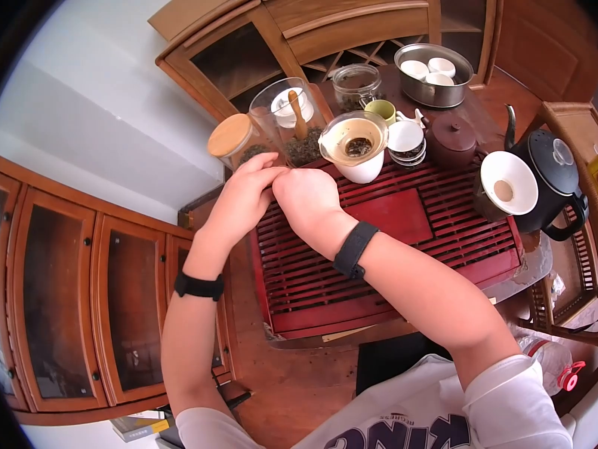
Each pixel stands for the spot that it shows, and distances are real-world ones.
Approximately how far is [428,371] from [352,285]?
0.214m

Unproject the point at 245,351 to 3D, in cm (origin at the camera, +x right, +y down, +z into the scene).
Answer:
(-30.6, 68.8, 110.5)

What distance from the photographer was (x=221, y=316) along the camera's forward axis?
1.117m

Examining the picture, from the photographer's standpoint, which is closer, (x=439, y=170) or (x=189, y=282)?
(x=189, y=282)

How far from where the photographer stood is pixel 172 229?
0.918 m

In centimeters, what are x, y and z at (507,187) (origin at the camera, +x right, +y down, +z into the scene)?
(25.7, -5.3, 19.6)

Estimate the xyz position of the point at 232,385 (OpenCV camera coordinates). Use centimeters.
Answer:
(-41.5, 92.4, 105.8)

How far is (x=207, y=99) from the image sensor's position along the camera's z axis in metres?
0.788

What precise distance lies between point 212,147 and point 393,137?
1.057ft

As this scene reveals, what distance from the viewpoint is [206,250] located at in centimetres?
25.8

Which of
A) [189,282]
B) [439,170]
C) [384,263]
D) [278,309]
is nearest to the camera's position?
[384,263]

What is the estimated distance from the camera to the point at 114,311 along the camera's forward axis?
95.9cm

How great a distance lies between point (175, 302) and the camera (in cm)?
23.8

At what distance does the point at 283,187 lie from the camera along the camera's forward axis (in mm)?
271

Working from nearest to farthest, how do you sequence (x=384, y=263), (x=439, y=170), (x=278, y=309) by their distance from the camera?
(x=384, y=263), (x=439, y=170), (x=278, y=309)

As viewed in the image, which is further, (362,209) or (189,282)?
(362,209)

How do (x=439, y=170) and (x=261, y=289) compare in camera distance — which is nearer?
(x=439, y=170)

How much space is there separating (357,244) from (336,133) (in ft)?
0.507

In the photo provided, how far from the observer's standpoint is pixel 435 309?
0.553 ft

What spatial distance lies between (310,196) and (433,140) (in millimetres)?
212

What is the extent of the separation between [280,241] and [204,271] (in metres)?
0.152

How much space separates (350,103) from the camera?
435 mm

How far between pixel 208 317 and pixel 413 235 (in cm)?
29.8
